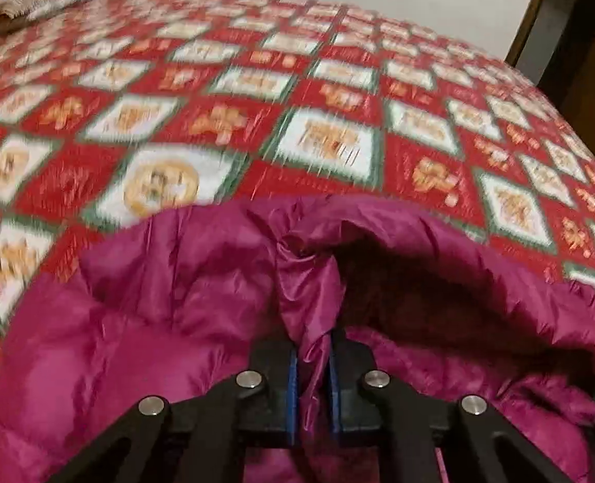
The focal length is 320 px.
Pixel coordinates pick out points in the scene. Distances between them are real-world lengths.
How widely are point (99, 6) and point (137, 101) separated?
74.6 cm

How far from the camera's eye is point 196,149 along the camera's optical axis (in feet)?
0.768

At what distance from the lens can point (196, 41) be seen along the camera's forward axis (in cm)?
39.9

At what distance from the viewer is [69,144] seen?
22.9cm

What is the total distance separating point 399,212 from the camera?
0.396ft

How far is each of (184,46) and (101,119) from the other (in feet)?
0.696

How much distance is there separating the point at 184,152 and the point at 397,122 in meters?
0.215

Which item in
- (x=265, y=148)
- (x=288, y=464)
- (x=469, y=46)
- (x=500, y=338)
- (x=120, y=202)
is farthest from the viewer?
(x=469, y=46)

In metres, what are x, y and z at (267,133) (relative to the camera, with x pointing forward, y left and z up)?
(0.257, 0.026, 0.091)

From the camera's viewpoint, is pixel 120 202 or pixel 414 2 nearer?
pixel 120 202

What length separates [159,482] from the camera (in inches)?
2.00

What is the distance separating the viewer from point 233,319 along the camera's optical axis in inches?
5.04

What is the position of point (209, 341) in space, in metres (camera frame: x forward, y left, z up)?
(0.124, 0.037, -0.041)

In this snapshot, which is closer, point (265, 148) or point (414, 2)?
point (265, 148)

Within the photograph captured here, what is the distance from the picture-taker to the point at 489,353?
0.132m

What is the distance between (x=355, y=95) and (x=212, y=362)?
319 millimetres

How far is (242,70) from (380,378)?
36.6 centimetres

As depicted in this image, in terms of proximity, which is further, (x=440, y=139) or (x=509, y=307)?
(x=440, y=139)

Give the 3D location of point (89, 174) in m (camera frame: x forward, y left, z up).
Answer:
(0.207, 0.163, 0.051)

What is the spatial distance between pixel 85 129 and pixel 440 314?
0.323m

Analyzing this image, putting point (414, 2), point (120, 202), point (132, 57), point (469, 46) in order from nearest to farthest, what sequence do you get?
point (120, 202) < point (132, 57) < point (469, 46) < point (414, 2)

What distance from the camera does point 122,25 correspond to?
45.9cm

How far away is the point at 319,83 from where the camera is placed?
0.337 m
